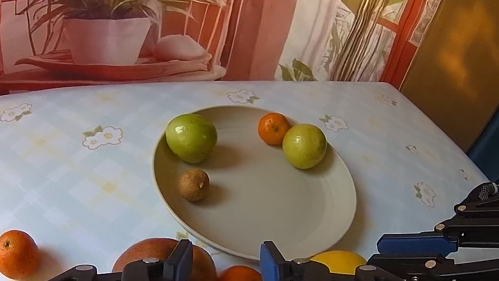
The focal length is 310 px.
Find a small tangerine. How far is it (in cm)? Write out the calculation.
Position in the image: (272, 128)
Edges: (265, 142), (280, 113)
Size in the image = √((280 - 265)² + (142 - 113)²) = 33 px
Physical size ≈ 3.6 cm
Depth = focal length · physical size / size in the image = 310 · 3.6 / 33 = 33.8 cm
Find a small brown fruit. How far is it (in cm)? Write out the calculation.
Position in the image: (194, 186)
Edges: (193, 168), (193, 202)
Size in the image = 202 - 168 = 34 px
Physical size ≈ 2.8 cm
Depth = focal length · physical size / size in the image = 310 · 2.8 / 34 = 25.5 cm
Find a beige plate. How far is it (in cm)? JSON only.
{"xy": [272, 221], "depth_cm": 26.7}
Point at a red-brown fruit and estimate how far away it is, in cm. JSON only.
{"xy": [204, 279], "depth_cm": 17.4}
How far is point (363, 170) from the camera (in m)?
0.350
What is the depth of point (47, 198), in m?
0.244
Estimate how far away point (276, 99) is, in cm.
42.7
